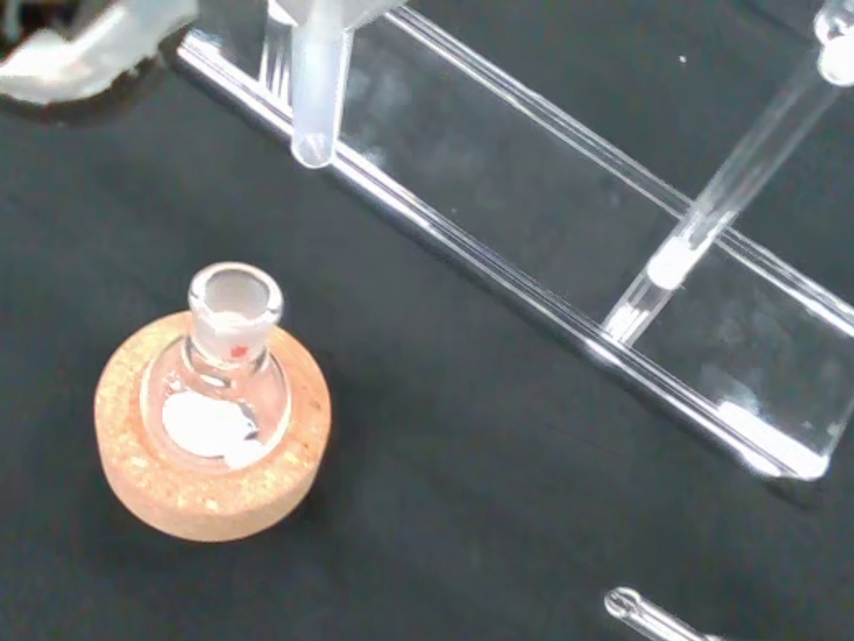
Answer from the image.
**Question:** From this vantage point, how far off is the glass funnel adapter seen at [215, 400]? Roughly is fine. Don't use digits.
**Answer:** Thirteen inches

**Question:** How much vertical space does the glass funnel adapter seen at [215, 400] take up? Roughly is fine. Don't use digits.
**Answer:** Three inches

